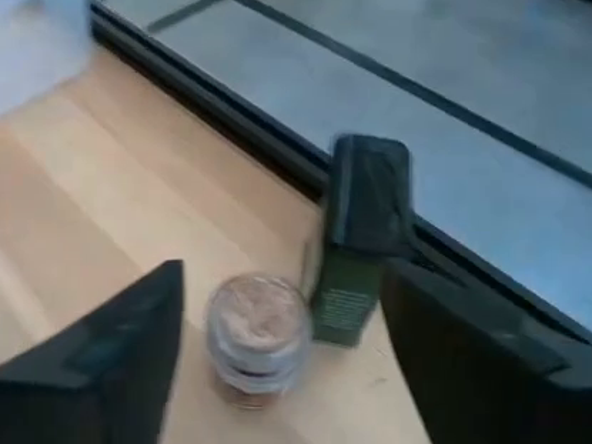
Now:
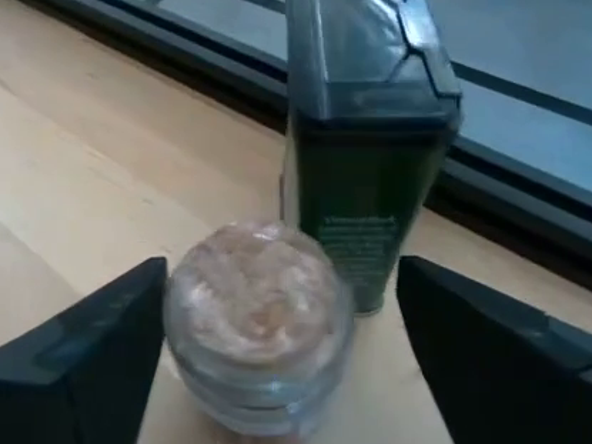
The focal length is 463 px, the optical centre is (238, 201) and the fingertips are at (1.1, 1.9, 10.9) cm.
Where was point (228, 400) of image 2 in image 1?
[234, 368]
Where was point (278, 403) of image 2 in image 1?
[267, 372]
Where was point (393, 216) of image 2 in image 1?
[368, 294]
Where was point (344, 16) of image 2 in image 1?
[363, 178]
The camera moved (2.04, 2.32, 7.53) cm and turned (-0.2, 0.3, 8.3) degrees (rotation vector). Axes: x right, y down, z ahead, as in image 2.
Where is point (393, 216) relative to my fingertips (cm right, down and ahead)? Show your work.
Same point in image 1: (368, 294)
Lens distortion: small
Corrected for the turn = (368, 294) rotated by (0.2, -0.3, -8.3) degrees = (377, 273)
Parallax in y = 273 − 216 = 57 px
Pixels from centre = 273 − 201 = 72 px
Depth = (focal length × move down − pixels from centre × move ahead) / parallax = (463 × 2.32 − 72 × 7.53) / 57 = (1074.16 − 542.16) / 57 = 532 / 57 = 9.3 cm
Right of the camera = (x − centre x) × depth / focal length = (393 − 238) × 9.3 / 463 = 3.1 cm
Down from the camera = (y − centre y) × depth / focal length = (216 − 201) × 9.3 / 463 = 0.3 cm
From the fingertips = (right, down, depth) − fingertips = (3.1, 0.3, 9.3) − (1.1, 1.9, 10.9) = (2.0, -1.6, -1.6) cm
Between the fingers? no
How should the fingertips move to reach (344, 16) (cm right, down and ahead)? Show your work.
Same point in image 1: (363, 178)
Lens distortion: small
Corrected for the turn = (363, 178) rotated by (0.2, -0.3, -8.3) degrees = (356, 159)
Parallax in y = 159 − 16 = 143 px
Pixels from centre = 159 − 201 = -42 px
Depth = (focal length × move down − pixels from centre × move ahead) / parallax = (463 × 2.32 − (-42) × 7.53) / 143 = (1074.16 − (-316.26)) / 143 = 1390.42 / 143 = 9.7 cm
Right of the camera = (x − centre x) × depth / focal length = (344 − 238) × 9.7 / 463 = 2.2 cm
Down from the camera = (y − centre y) × depth / focal length = (16 − 201) × 9.7 / 463 = -3.9 cm
From the fingertips = (right, down, depth) − fingertips = (2.2, -3.9, 9.7) − (1.1, 1.9, 10.9) = (1.1, -5.8, -1.2) cm
Between the fingers? no
